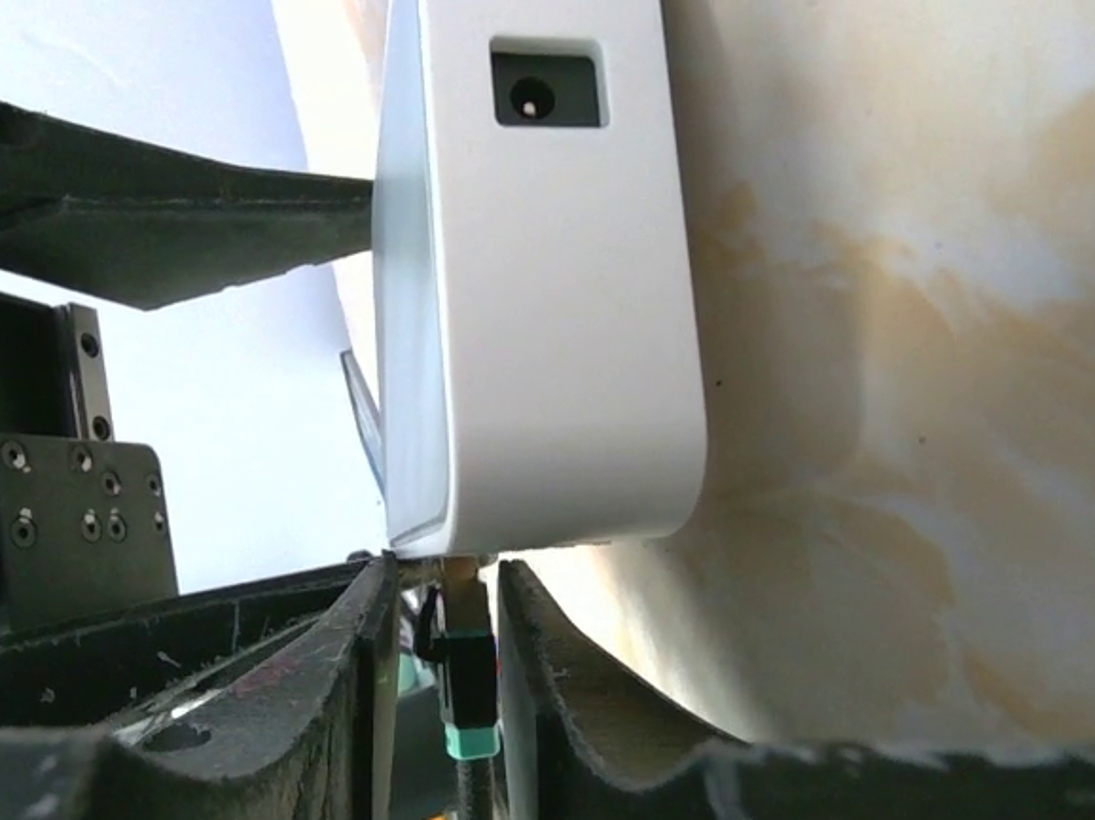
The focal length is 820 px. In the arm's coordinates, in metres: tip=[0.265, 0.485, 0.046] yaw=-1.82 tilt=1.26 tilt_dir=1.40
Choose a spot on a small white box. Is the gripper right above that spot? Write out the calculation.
Small white box: pixel (529, 247)
Going straight down, the gripper lands at: (450, 572)
Offset right in the picture ≈ 0.014 m
Offset up in the picture ≈ 0.085 m
Picture right, in the arm's axes = (cos(yaw), sin(yaw)) = (cos(-1.82), sin(-1.82)) = (-0.247, -0.969)
Picture up, in the arm's axes = (-sin(yaw), cos(yaw)) = (0.969, -0.247)
Move = offset right · picture right + offset up · picture up = 0.014 · (-0.247, -0.969) + 0.085 · (0.969, -0.247) = (0.079, -0.035) m
Goal = tip + move = (0.265, 0.485) + (0.079, -0.035) = (0.344, 0.450) m
Distance to move = √(0.079² + (-0.035)²) = 0.086 m
Lined up (within 0.02 m)? 0.086 ≥ 0.02, so no
